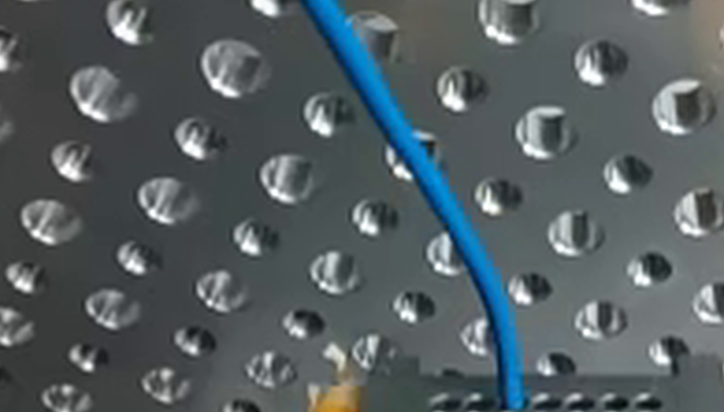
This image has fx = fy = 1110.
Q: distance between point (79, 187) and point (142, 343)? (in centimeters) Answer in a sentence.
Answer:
The vector from point (79, 187) to point (142, 343) has a length of 3.5 centimetres.
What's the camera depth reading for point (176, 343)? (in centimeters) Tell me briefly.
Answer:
From the lens, point (176, 343) is about 20.2 centimetres away.
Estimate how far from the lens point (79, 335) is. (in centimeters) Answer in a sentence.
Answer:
From the look of it, point (79, 335) is 20.4 centimetres from the camera.
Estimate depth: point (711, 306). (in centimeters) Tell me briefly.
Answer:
In camera coordinates, point (711, 306) has a depth of 18.2 centimetres.
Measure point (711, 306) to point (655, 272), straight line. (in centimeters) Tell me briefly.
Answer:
From point (711, 306) to point (655, 272) it is 1.3 centimetres.
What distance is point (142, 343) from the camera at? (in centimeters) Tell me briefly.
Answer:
Point (142, 343) sits 20.3 centimetres from the camera.
